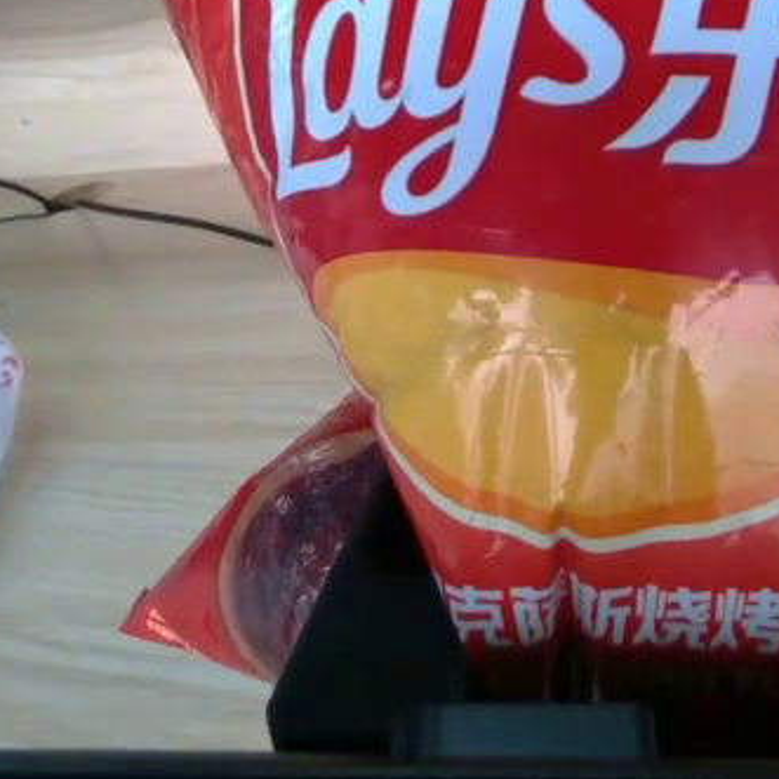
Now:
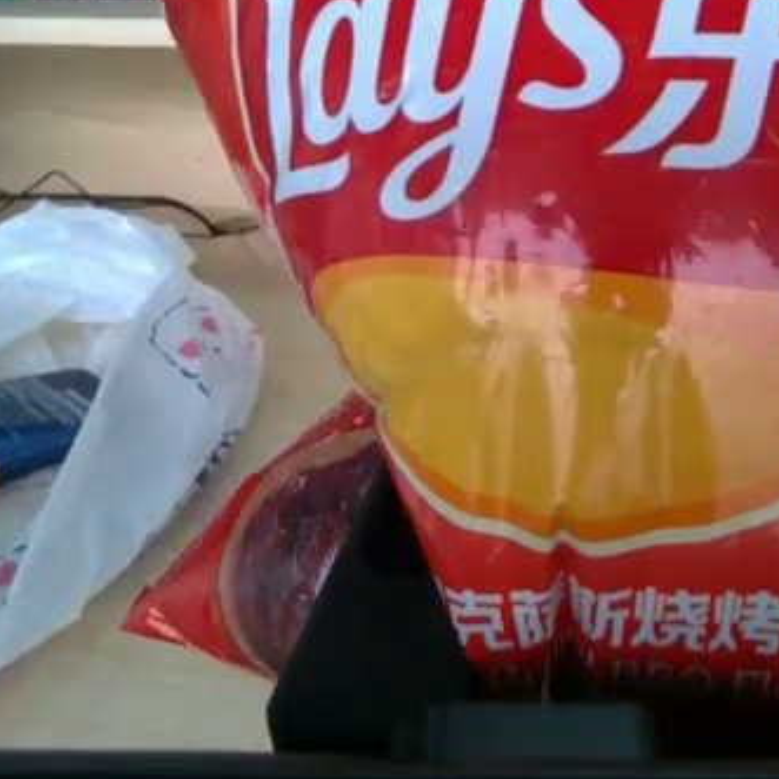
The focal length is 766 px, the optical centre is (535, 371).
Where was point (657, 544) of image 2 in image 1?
moved
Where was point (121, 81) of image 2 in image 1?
out of view
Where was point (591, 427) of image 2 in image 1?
moved
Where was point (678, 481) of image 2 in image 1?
moved
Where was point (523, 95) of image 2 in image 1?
moved
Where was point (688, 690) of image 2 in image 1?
on the gripper
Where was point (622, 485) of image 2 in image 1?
moved
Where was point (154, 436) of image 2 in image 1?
out of view
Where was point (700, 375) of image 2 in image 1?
moved
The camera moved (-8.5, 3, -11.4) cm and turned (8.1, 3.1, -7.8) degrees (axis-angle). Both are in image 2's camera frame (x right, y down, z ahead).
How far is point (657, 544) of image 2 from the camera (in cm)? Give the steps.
Same point in image 1: it moved, so can't triangulate
Estimated depth ≈ 6.3 cm
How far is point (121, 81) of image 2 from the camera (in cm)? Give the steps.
Same point in image 1: out of view, so can't triangulate
Estimated depth ≈ 62.0 cm
